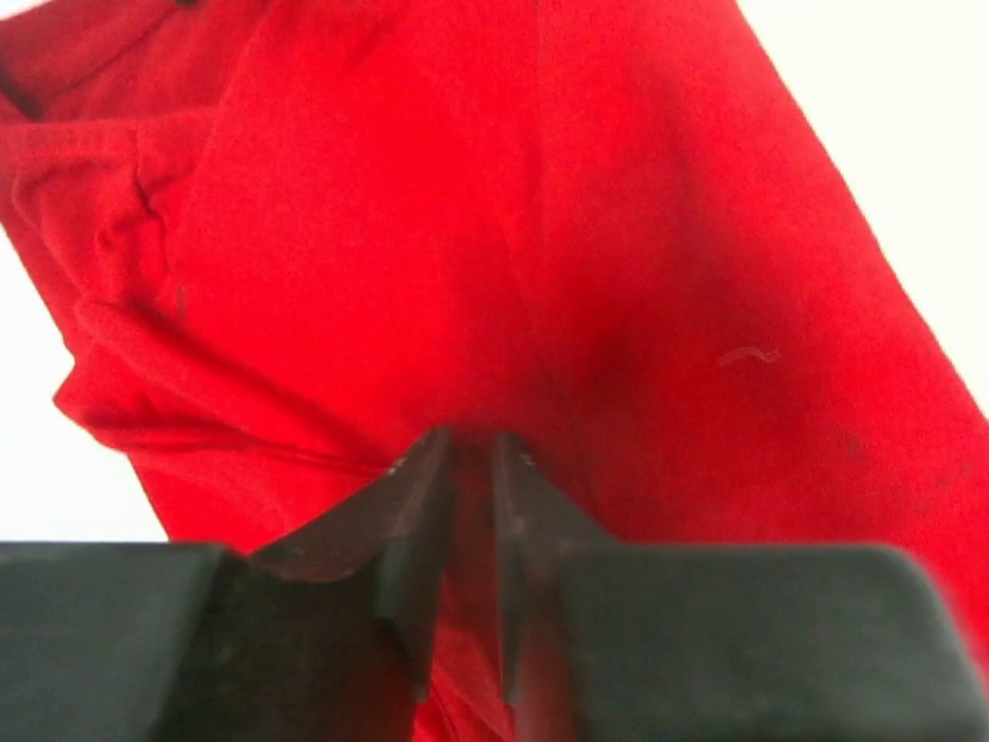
(1) Exercise: find the lateral displacement from the fingertips to the red cloth at [317, 231].
[1] 3.6 centimeters to the right
[2] 3.6 centimeters to the left
Solution: [2] 3.6 centimeters to the left
(2) How far does the TCP still need to travel forward to reach the level of the red cloth at [317, 231]?
[1] 2.4 centimeters
[2] 3.6 centimeters
[3] 5.2 centimeters
Solution: [2] 3.6 centimeters
